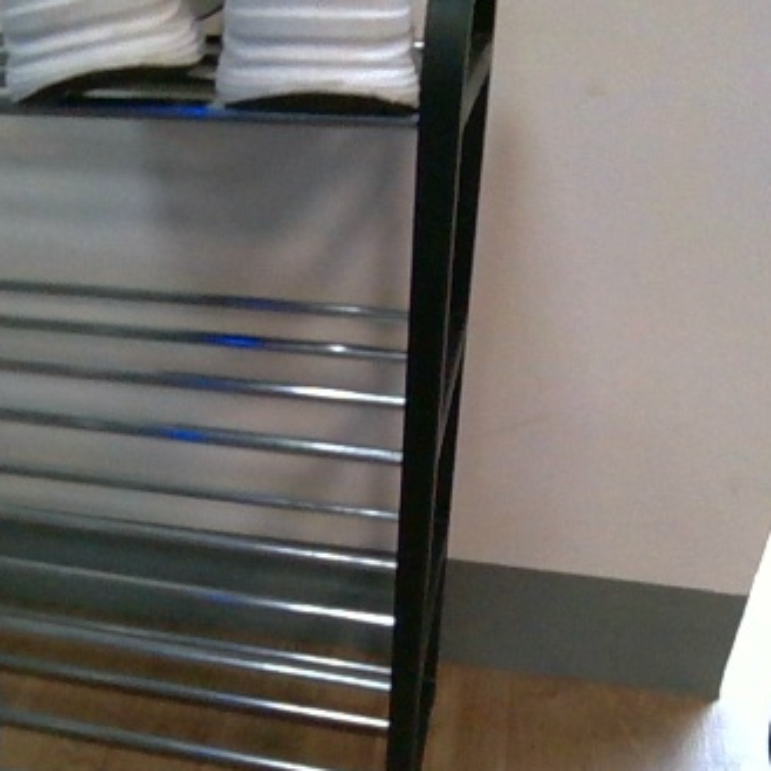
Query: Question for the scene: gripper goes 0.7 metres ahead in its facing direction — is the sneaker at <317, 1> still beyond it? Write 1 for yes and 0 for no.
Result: 0
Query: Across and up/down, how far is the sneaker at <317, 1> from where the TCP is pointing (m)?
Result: Left 0.01 metres, up 0.05 metres
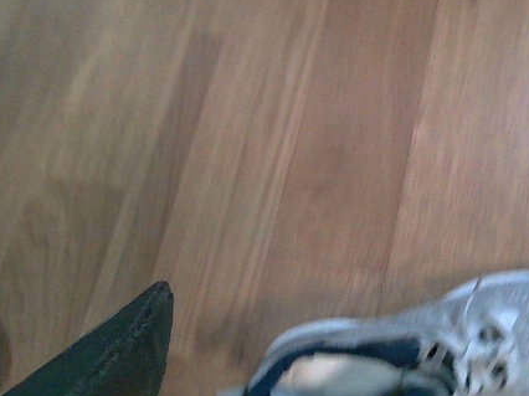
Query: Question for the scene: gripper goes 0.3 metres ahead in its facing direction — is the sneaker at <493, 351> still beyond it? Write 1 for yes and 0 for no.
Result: 0
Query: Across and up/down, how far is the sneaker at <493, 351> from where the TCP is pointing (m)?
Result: Right 0.10 metres, down 0.20 metres
